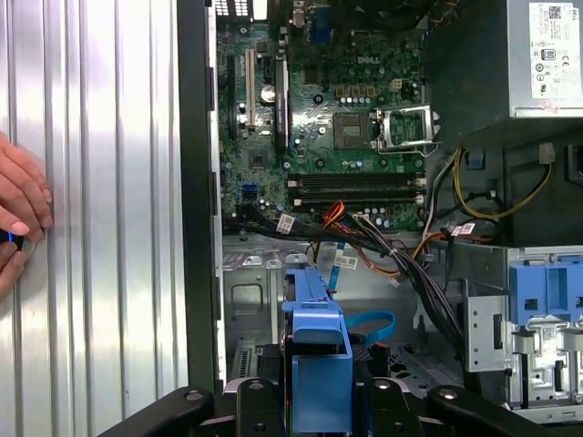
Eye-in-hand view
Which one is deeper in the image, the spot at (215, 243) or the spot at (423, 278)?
The spot at (423, 278).
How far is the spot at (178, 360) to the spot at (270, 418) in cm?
37.6cm.
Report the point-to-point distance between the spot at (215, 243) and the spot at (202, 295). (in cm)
3.8cm.
